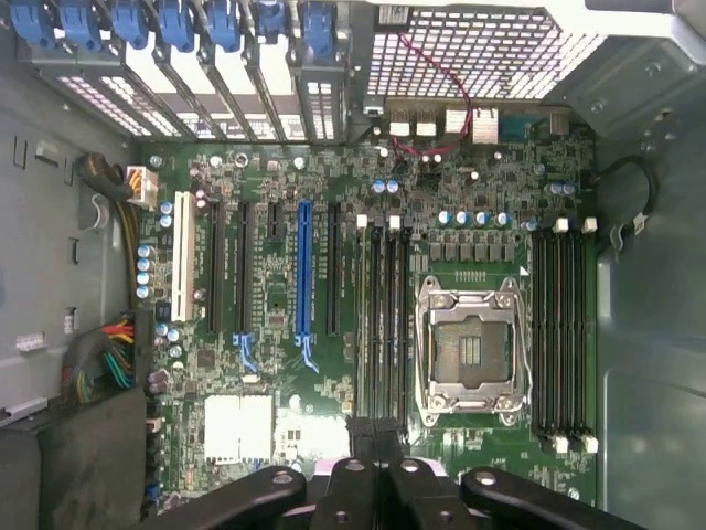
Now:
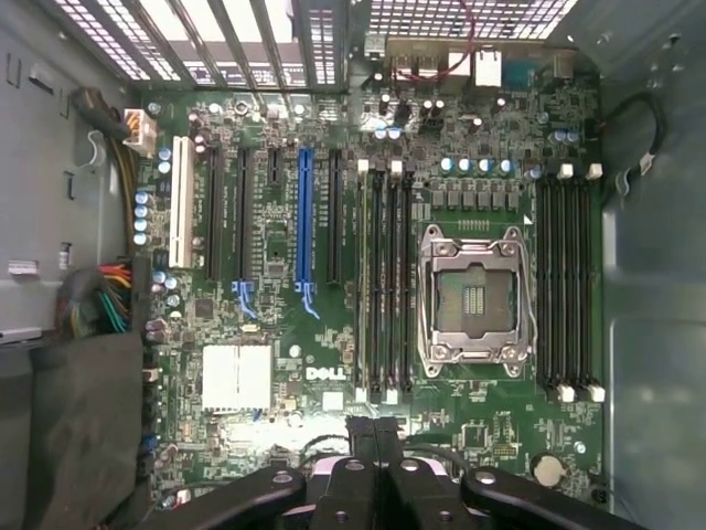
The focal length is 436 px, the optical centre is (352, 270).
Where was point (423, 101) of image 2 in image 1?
[421, 154]
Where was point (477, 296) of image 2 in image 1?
[473, 346]
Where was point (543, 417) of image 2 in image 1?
[538, 464]
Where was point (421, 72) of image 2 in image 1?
[420, 126]
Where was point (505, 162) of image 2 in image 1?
[502, 215]
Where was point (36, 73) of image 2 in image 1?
[42, 149]
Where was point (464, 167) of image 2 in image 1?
[462, 220]
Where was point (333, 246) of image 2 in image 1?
[332, 298]
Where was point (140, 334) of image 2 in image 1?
[143, 388]
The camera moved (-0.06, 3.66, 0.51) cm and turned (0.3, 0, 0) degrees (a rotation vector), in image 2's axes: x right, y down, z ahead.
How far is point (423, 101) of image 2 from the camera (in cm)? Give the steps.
In image 1: (421, 154)
Lens distortion: small
Without the rotation = (421, 154) rotated by (-0.3, 0, 0) degrees = (421, 156)
Parallax in y = 156 - 101 = 55 px
Pixels from centre = 156 - 270 = -114 px
Depth = (focal length * move down - pixels from centre * move ahead) / parallax = (436 * 3.66 - (-114) * 0.51) / 55 = (1595.76 - (-58.14)) / 55 = 1653.9 / 55 = 30.1 cm
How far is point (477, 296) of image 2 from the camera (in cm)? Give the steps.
In image 1: (473, 346)
Lens distortion: small
Without the rotation = (473, 346) rotated by (-0.3, 0, 0) degrees = (473, 348)
Parallax in y = 348 - 296 = 52 px
Pixels from centre = 348 - 270 = 78 px
Depth = (focal length * move down - pixels from centre * move ahead) / parallax = (436 * 3.66 - 78 * 0.51) / 52 = (1595.76 - 39.78) / 52 = 1555.98 / 52 = 29.9 cm
